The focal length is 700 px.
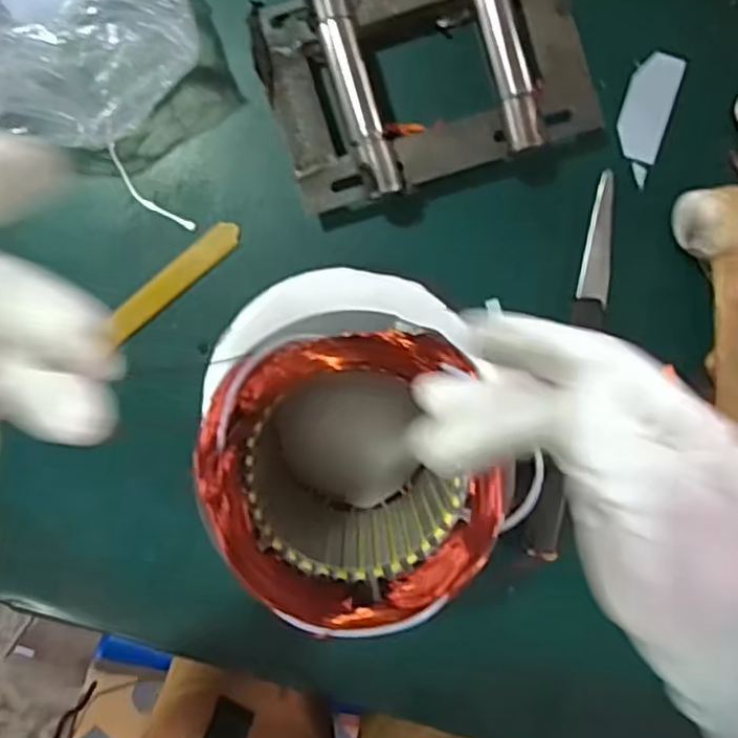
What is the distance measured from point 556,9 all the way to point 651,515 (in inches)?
13.73

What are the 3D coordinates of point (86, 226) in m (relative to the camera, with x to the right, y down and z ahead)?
(-0.199, -0.100, 0.488)

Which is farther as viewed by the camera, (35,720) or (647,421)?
(35,720)

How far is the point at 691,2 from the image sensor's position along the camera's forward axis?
47.1 centimetres

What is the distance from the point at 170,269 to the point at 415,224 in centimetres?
17.2

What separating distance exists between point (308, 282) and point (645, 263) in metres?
0.23

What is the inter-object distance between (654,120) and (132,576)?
1.603ft

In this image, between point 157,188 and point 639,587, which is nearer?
point 639,587

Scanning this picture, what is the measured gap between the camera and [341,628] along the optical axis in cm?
33.0

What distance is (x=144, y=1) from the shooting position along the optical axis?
0.42 m

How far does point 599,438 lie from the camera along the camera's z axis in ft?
0.75

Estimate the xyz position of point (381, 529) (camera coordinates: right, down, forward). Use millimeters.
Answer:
(8, 107, 473)

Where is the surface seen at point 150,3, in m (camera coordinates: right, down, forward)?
(-0.133, -0.221, 0.419)

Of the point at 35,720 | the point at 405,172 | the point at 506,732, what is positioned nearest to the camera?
the point at 405,172

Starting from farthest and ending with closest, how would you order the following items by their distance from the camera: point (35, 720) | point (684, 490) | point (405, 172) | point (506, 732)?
1. point (35, 720)
2. point (506, 732)
3. point (405, 172)
4. point (684, 490)

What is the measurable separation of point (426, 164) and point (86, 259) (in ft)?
0.82

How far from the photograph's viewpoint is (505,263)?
1.606 feet

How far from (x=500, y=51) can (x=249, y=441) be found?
28.4cm

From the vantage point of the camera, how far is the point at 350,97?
432 mm

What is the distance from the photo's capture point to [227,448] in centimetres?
32.4

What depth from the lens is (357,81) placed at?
43.2 centimetres

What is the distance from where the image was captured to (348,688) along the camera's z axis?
0.59 meters

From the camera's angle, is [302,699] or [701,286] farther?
[302,699]
